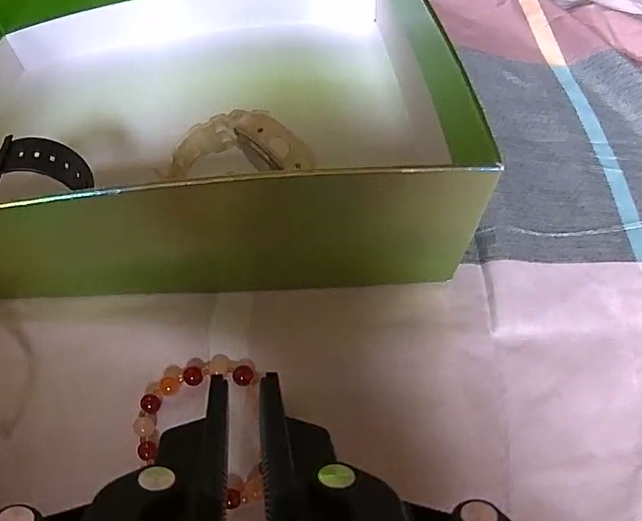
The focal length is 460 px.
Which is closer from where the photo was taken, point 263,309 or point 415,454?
point 415,454

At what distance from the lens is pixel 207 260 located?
0.166 meters

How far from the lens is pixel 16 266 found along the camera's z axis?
0.527 feet

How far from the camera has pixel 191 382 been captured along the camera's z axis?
16.7 centimetres

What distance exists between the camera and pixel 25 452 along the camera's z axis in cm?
15.1

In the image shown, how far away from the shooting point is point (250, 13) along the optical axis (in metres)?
0.276

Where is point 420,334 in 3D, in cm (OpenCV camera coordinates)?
(4.0, 2.9, 18.1)

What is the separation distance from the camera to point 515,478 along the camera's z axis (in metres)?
0.151

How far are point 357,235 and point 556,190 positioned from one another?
0.132 m

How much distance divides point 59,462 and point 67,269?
3.16 inches

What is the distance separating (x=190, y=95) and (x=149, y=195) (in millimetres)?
151

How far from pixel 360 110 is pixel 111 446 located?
20.7 centimetres

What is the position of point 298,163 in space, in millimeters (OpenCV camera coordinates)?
(-8, -38, 181)

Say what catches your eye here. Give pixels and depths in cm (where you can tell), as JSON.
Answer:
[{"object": "green box", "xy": [179, 248], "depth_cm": 15.8}, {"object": "red bead bracelet", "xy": [179, 383]}]

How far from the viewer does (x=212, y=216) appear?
0.143 metres

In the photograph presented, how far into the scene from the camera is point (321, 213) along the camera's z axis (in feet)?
0.477

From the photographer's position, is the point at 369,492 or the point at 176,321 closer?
the point at 369,492

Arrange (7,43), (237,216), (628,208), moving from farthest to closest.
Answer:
(7,43)
(628,208)
(237,216)
